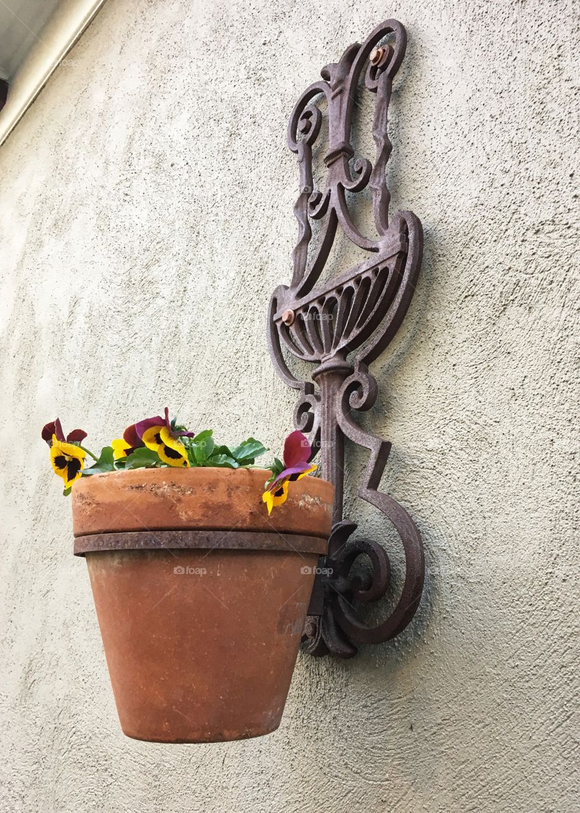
**Tell which is farther away: the rusted iron bracket near (351, 331) or the clay pot rim.**
the rusted iron bracket

**Checking: how far is the terracotta flower pot from my camera right now, in inches?**
approximately 24.1 inches

**Distance of the pansy flower near (290, 469) from camera < 40 inches?**
yes

